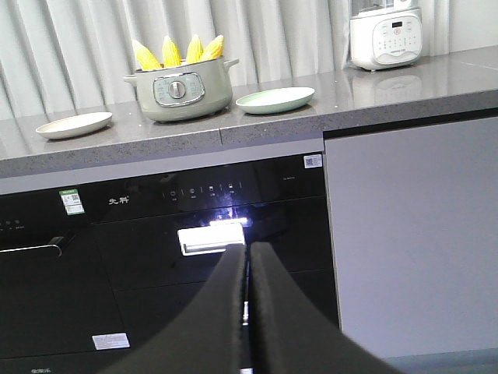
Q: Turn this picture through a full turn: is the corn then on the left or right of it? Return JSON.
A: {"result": "left"}
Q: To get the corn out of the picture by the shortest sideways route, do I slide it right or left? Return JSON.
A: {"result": "left"}
